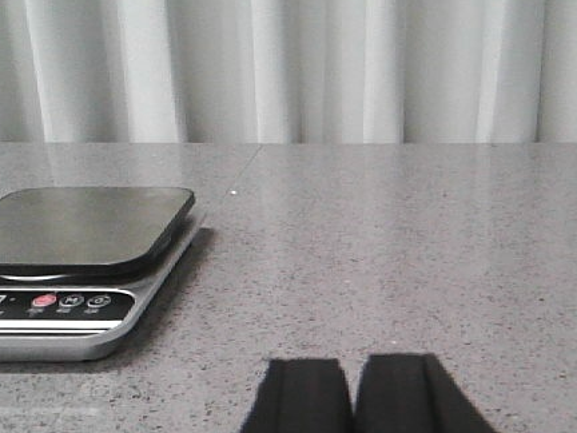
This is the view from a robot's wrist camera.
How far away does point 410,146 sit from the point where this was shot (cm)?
Looks like 76.7 cm.
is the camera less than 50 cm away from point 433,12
No
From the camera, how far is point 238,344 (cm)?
I'd estimate 34.9 cm.
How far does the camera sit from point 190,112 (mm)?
Somewhere near 821 mm.
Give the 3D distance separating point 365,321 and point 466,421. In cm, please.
~28.1 cm
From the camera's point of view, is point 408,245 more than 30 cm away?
Yes
